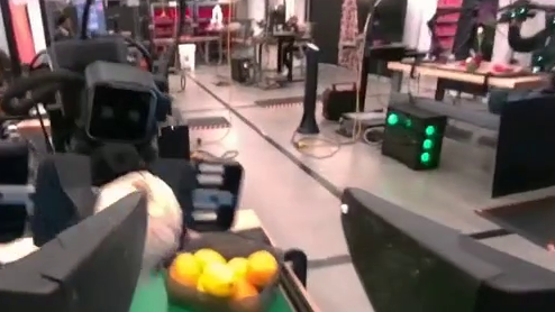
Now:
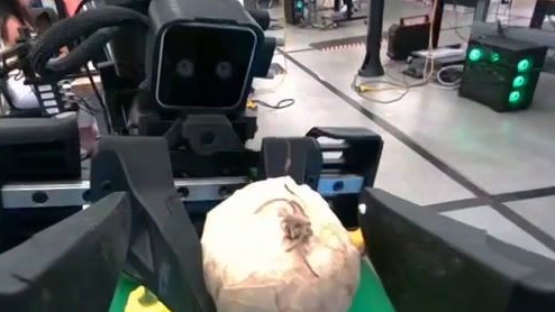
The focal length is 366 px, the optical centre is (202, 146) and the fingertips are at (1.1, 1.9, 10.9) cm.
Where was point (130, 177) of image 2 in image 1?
[62, 179]
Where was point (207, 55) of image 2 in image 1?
[122, 105]
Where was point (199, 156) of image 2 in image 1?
[115, 173]
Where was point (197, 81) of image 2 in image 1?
[115, 121]
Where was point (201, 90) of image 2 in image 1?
[118, 128]
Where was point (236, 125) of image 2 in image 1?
[142, 153]
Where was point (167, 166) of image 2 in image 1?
[88, 174]
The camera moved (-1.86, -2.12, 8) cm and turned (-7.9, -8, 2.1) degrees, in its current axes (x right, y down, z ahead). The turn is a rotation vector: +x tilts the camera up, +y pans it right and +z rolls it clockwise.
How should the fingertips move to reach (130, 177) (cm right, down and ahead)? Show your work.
In image 1: (62, 179)
Lens distortion: small
Without the rotation = (62, 179) rotated by (7.9, 8, -2.1) degrees = (119, 132)
Shift in y = 132 - 177 = -45 px
Pixels from centre = 132 - 146 = -14 px
Depth = (focal length * move down - pixels from centre * move ahead) / shift = (366 * (-2.12) - (-14) * 8) / (-45) = (-775.92 - (-112)) / (-45) = -663.92 / (-45) = 14.8 cm
Right of the camera = (x - centre x) * depth / focal length = (130 - 202) * 14.8 / 366 = -2.9 cm
Down from the camera = (y - centre y) * depth / focal length = (177 - 146) * 14.8 / 366 = 1.3 cm
From the fingertips = (right, down, depth) - fingertips = (-2.9, 1.3, 14.8) - (1.1, 1.9, 10.9) = (-4.0, -0.6, 3.9) cm
Between the fingers? no
